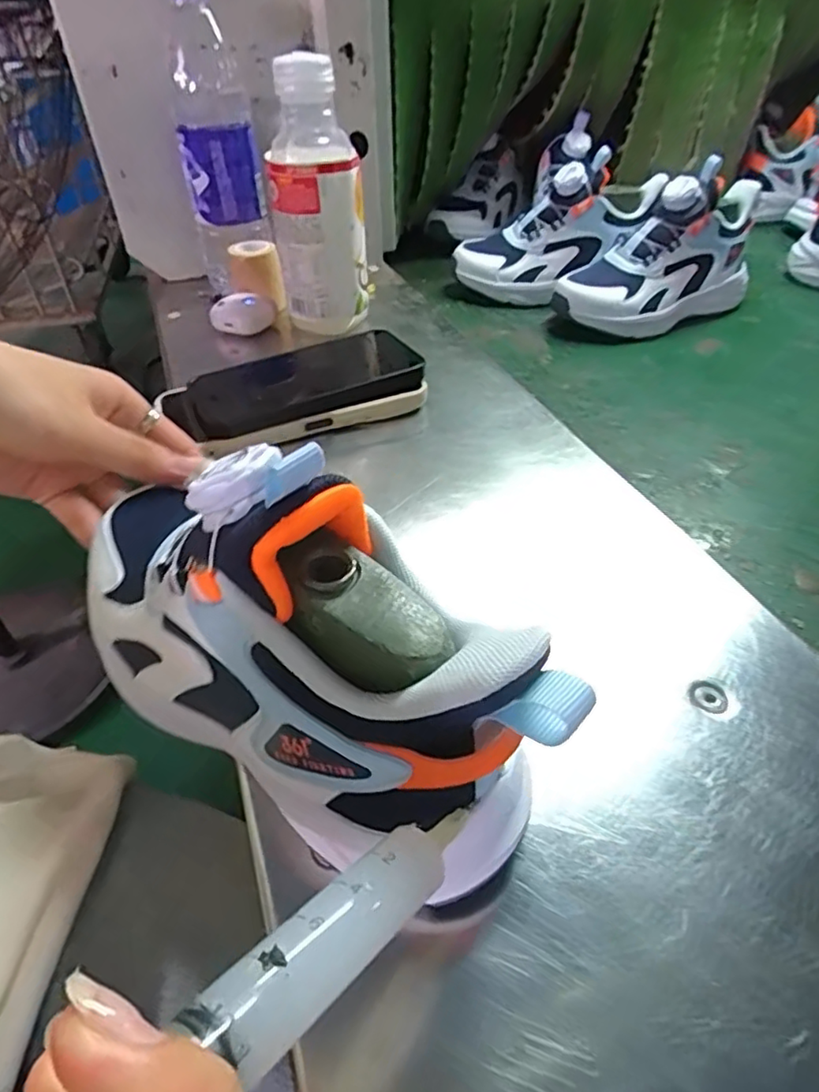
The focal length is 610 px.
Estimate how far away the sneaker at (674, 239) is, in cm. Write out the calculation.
Edges: (594, 331), (758, 182)
Real size parallel to the image plane ≈ 21.1 cm
Size in the image = √((758 - 594)² + (331 - 182)²) = 222 px
Depth = focal length · real size / size in the image = 610 · 21.1 / 222 = 58.0 cm
